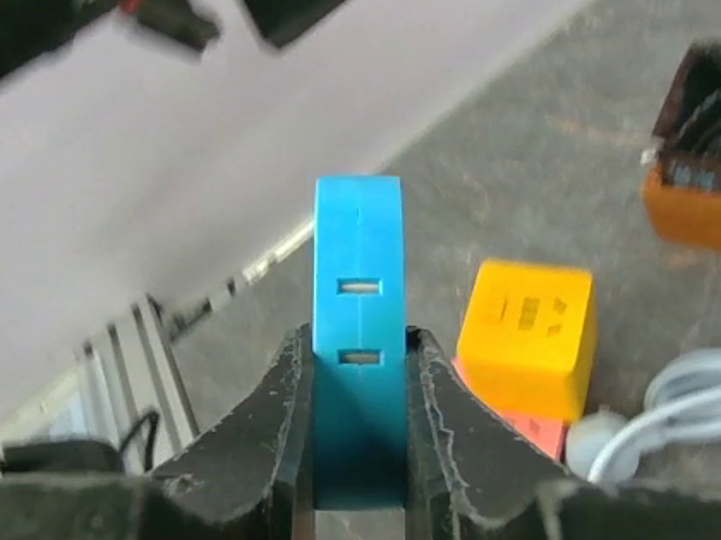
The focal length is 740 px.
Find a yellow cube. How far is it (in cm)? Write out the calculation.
Pixel: (526, 336)
Edge pixels: (516, 411), (539, 266)
Apparent size = √((539 - 516)² + (411 - 266)²) = 147 px
Real size ≈ 7.7 cm
Distance = focal length · real size / apparent size = 740 · 7.7 / 147 = 38.8 cm
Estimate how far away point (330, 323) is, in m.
0.129
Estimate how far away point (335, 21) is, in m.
0.657
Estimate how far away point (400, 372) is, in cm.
12.6
